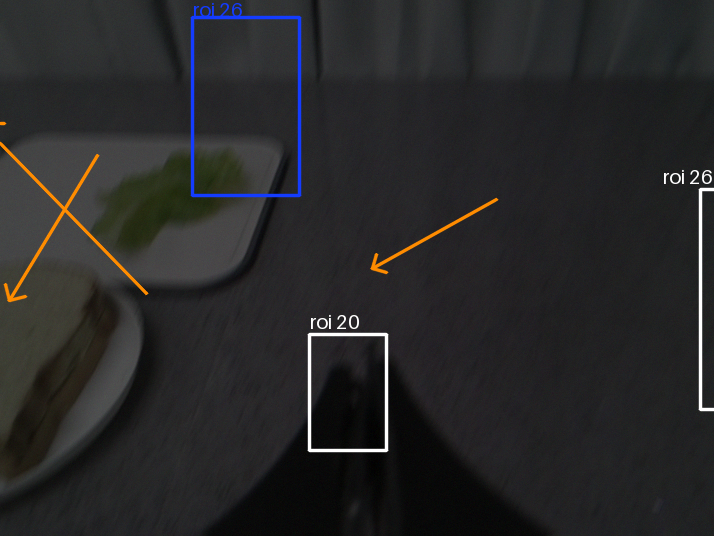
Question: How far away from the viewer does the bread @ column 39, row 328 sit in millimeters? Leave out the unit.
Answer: 349

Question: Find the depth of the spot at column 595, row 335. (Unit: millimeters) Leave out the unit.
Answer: 384

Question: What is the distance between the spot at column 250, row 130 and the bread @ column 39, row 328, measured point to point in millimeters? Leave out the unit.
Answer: 356

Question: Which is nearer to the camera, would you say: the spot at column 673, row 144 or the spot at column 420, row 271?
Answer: spot at column 420, row 271

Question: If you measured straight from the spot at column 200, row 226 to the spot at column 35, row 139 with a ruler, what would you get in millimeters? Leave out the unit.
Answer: 280

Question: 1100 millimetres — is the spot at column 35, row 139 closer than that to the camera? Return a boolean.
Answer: true

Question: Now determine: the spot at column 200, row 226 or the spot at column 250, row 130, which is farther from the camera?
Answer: spot at column 250, row 130

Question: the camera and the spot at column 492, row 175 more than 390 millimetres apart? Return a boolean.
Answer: true

